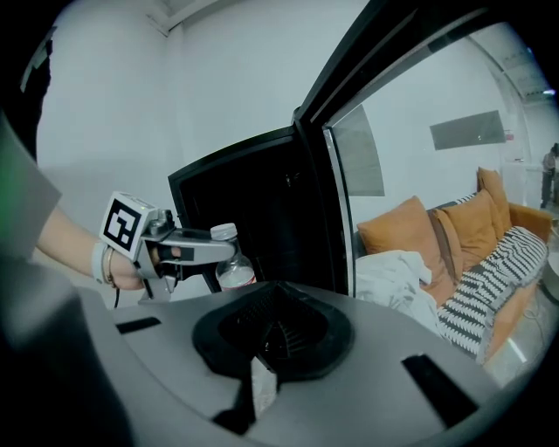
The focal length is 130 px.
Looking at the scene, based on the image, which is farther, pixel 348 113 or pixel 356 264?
pixel 356 264

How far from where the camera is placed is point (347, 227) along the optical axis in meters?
0.210

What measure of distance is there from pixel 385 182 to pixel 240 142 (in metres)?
0.667

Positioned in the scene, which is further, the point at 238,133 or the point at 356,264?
the point at 238,133

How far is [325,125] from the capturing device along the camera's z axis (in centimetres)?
16.7

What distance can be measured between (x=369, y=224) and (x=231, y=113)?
849mm

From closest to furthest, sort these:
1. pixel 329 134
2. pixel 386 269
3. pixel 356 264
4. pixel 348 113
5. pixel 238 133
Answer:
pixel 348 113 < pixel 329 134 < pixel 386 269 < pixel 356 264 < pixel 238 133

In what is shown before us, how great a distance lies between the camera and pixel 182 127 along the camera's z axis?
55.9 cm

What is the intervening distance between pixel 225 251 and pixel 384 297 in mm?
485

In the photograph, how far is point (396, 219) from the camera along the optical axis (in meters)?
0.461

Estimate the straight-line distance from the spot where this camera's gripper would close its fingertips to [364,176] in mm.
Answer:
168

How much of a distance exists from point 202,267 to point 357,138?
0.310m

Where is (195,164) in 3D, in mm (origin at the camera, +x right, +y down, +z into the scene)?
(-209, -139, 278)

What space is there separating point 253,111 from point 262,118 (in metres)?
0.063

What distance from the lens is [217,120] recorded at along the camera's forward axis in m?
0.549

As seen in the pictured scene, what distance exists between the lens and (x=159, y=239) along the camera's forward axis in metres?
0.128

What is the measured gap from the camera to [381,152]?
1.672 ft

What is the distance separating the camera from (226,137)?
0.569 m

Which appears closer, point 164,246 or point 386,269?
point 164,246

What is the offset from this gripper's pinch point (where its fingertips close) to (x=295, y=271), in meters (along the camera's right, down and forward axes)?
(0.075, 0.170, 0.447)

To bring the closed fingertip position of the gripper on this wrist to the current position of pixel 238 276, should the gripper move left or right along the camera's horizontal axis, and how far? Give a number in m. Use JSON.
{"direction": "left", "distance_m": 0.061}

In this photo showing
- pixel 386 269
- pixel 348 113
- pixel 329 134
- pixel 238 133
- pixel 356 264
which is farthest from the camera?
pixel 238 133

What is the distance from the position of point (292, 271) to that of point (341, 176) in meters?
0.469

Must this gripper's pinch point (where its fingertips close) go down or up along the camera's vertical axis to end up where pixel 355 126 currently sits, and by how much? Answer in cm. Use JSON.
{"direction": "up", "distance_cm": 17.2}

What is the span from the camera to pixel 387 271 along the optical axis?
1.206ft

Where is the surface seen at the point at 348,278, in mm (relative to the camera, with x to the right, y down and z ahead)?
(130, 109, 225)

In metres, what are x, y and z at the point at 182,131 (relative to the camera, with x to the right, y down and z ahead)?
(-0.558, -0.512, 0.563)
